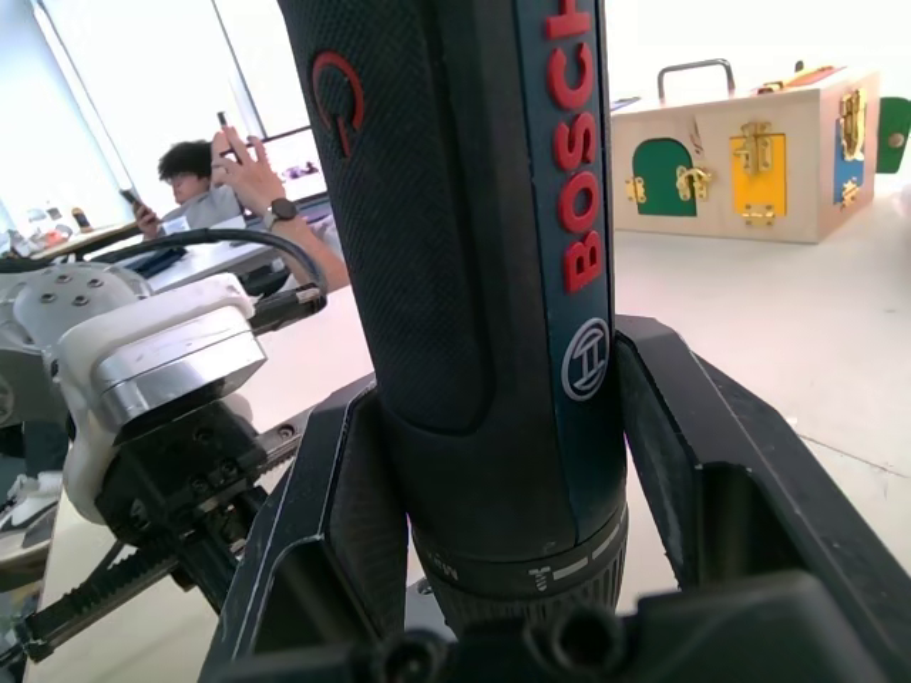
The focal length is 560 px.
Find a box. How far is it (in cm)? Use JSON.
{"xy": [770, 162], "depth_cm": 47.9}
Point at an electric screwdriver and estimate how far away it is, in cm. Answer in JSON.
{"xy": [457, 110], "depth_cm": 5.6}
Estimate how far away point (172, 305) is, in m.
0.15
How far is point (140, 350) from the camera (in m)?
0.14
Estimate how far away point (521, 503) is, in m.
0.08
